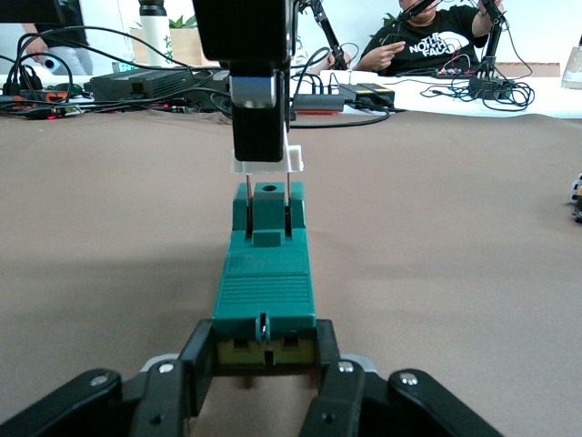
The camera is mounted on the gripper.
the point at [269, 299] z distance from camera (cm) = 15.1
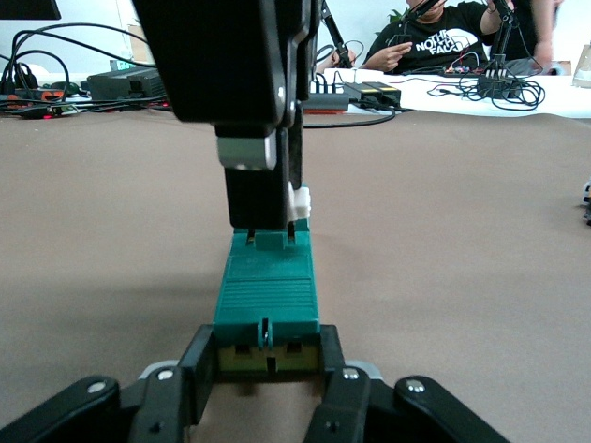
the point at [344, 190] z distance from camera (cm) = 32.9
